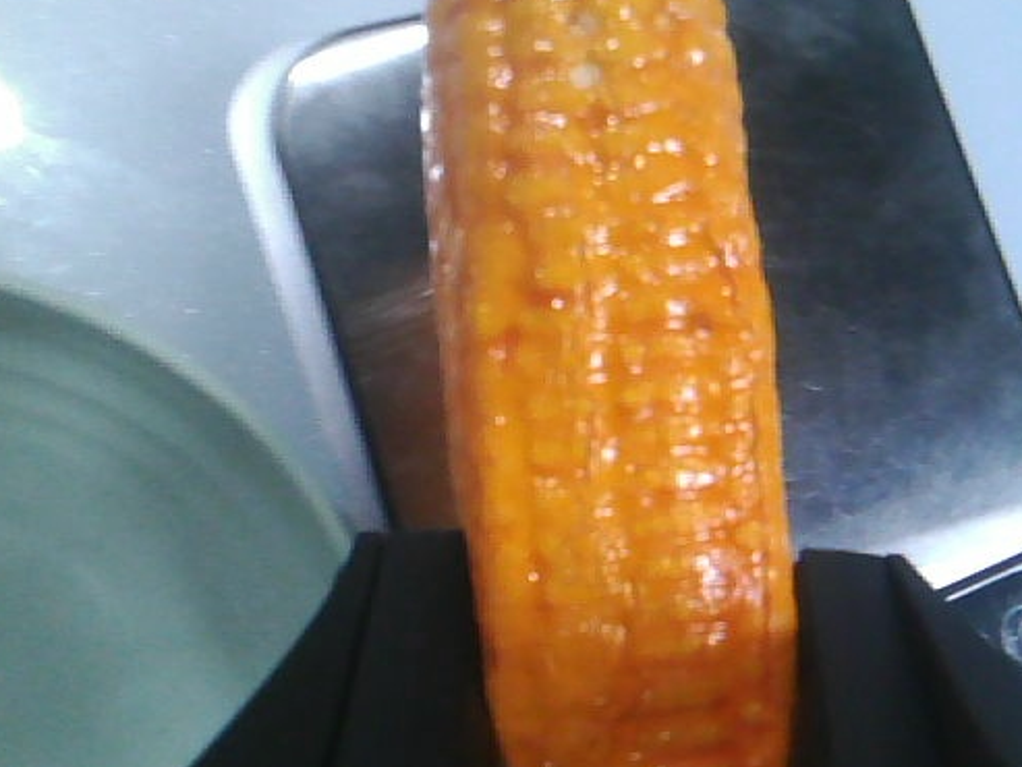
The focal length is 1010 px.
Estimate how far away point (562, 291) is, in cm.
10.1
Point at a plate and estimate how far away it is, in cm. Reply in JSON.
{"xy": [154, 556], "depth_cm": 19.3}
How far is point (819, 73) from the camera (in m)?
0.21
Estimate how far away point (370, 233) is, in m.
0.18
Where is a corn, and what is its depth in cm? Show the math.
Position in the image: (606, 334)
Endpoints: (450, 440), (779, 411)
Size in the image = √((779 − 450)² + (440 − 411)²) = 330 px
Actual size ≈ 3.4 cm
Distance = focal length × actual size / size in the image = 1010 × 3.4 / 330 = 10.4 cm
